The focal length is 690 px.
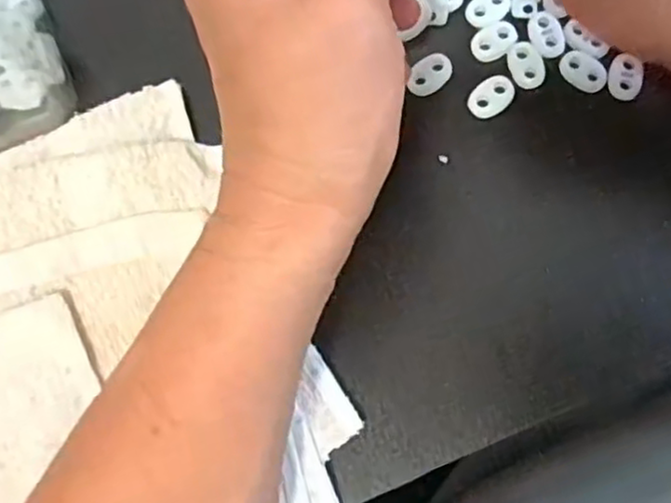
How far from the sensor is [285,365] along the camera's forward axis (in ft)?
0.769

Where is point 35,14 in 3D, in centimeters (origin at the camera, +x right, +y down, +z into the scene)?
(-13.6, -11.3, 34.9)

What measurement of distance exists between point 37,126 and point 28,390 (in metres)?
0.113

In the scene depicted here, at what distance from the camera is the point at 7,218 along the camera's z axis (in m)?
0.317

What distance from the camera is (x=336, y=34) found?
0.623 ft

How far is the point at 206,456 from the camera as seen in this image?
8.70 inches

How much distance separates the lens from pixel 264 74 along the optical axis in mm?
195

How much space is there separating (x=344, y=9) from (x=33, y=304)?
0.192 meters

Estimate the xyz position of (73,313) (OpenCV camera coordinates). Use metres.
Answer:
(-0.100, 0.023, 0.309)

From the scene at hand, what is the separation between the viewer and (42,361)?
30.5 cm

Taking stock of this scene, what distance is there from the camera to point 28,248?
316 millimetres

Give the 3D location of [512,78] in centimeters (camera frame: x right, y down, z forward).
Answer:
(8.1, -7.9, 29.9)

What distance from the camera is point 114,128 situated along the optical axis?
0.324 meters

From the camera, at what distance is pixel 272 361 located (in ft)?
0.739
